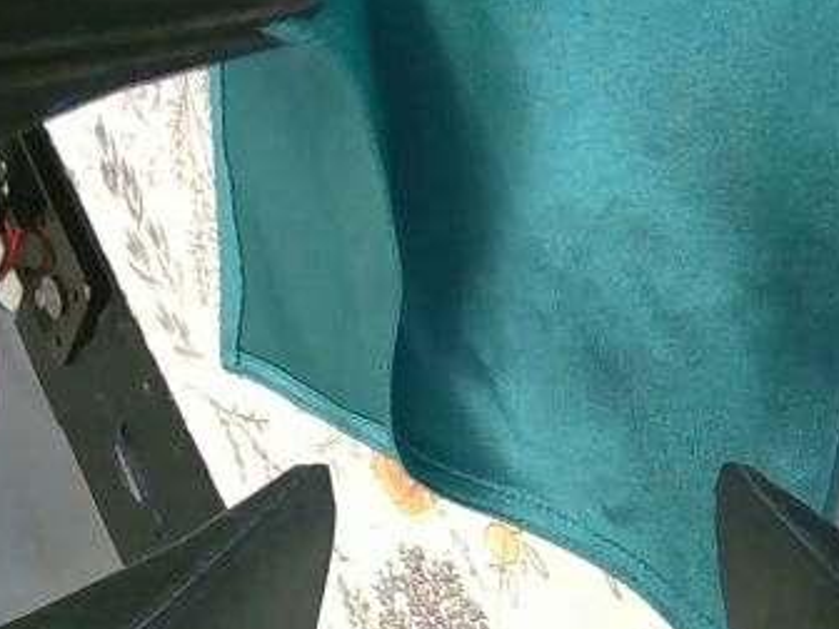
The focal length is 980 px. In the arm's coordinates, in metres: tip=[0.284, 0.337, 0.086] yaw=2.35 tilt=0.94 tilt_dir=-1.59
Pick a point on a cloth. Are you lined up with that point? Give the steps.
Cloth: pixel (560, 193)
Going straight down, the gripper lands at: (752, 396)
Offset right in the picture ~ -0.053 m
Offset up in the picture ~ 0.036 m
Picture right, in the arm's axes = (cos(yaw), sin(yaw)) = (cos(2.35), sin(2.35)) = (-0.703, 0.711)
Picture up, in the arm's axes = (-sin(yaw), cos(yaw)) = (-0.711, -0.703)
Move = offset right * picture right + offset up * picture up = -0.053 * (-0.703, 0.711) + 0.036 * (-0.711, -0.703) = (0.012, -0.063) m
Target = tip + move = (0.284, 0.337) + (0.012, -0.063) = (0.296, 0.274) m
Length of the move = sqrt(0.012**2 + (-0.063)**2) = 0.064 m
Lined up (within 0.02 m)? 0.064 >= 0.02, so no
